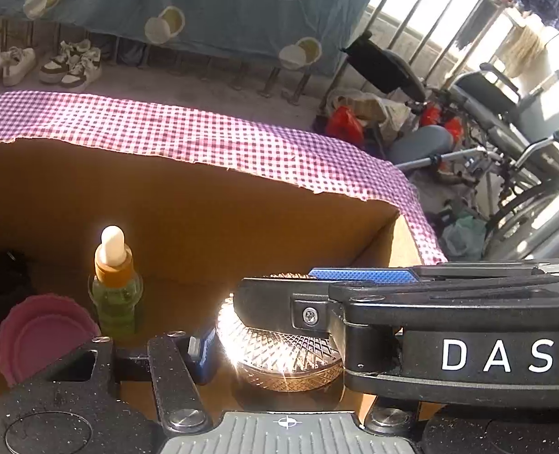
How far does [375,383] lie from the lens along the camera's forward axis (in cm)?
6.7

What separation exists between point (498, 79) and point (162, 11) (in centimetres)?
135.9

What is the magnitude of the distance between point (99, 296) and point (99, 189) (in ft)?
0.18

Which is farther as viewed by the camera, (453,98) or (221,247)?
(453,98)

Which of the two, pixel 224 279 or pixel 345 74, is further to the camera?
pixel 345 74

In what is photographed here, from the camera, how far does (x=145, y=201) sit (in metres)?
0.18

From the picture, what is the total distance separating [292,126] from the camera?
4.481 feet

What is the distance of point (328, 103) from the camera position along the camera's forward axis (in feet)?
4.88

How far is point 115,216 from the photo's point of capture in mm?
180

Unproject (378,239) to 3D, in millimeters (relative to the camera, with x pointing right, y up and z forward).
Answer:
(64, -8, 218)

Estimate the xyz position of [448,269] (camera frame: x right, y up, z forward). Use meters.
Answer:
(0.067, -0.017, 0.125)

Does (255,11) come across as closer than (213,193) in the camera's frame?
No

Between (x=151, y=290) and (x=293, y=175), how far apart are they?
0.668ft

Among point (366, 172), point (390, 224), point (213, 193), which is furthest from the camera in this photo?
point (366, 172)

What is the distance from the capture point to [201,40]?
1.18 m

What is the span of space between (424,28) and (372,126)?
0.83 metres

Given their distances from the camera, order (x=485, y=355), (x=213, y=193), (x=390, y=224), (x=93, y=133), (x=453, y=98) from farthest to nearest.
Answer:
(x=453, y=98)
(x=93, y=133)
(x=390, y=224)
(x=213, y=193)
(x=485, y=355)

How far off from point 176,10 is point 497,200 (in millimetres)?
1358

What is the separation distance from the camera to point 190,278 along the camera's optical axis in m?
0.23

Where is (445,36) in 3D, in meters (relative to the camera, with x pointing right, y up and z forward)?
(0.763, 0.896, 1.289)

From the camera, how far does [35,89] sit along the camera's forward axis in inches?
36.83

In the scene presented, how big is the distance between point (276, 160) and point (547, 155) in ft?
3.33

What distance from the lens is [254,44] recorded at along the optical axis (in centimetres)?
123.0
